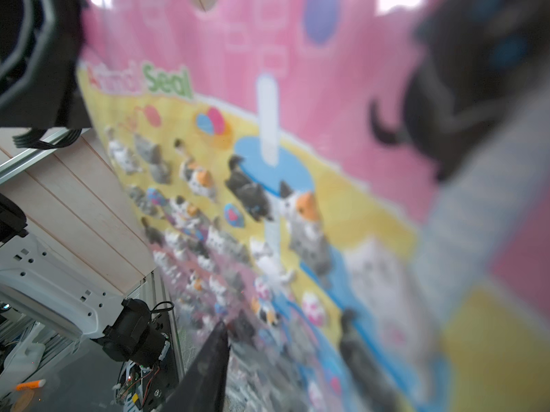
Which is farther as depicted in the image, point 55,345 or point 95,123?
point 55,345

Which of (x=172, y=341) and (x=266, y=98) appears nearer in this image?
(x=266, y=98)

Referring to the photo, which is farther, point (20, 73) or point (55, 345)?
point (55, 345)

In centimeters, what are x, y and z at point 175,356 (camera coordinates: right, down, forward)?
(-20.4, 28.7, 47.1)

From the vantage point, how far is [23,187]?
556 millimetres

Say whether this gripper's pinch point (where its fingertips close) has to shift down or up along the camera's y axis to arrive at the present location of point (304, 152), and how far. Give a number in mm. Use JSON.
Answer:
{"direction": "up", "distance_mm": 60}

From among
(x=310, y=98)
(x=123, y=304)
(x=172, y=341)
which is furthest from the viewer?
(x=172, y=341)

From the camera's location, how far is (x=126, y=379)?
0.482m

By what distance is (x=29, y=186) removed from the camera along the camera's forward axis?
560 mm

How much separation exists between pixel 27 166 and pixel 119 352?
0.472 m

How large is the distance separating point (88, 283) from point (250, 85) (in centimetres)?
47.4

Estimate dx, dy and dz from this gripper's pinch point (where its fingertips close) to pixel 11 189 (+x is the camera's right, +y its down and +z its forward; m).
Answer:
(-0.636, -0.087, 0.450)

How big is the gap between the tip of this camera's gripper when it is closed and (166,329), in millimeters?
544

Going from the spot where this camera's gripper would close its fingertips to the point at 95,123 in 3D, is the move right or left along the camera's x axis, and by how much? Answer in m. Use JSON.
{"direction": "left", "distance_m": 0.055}

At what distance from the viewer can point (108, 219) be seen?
25.72 inches

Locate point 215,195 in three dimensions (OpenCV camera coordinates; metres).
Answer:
(-0.016, -0.003, 0.063)

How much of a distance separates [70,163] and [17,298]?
0.361 metres

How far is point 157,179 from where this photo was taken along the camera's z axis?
0.227 ft

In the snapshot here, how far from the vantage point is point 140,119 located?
0.060 metres

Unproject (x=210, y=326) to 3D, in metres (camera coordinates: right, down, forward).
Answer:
(-0.030, 0.052, 0.108)

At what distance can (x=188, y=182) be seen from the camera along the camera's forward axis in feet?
0.210

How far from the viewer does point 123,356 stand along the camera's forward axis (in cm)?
41.7

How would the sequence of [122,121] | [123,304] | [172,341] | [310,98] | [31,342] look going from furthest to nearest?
[31,342] → [172,341] → [123,304] → [122,121] → [310,98]

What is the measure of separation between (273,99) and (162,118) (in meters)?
0.031

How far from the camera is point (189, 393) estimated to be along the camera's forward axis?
0.061 m

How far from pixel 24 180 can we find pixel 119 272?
0.332 meters

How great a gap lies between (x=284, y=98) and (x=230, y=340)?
0.094 m
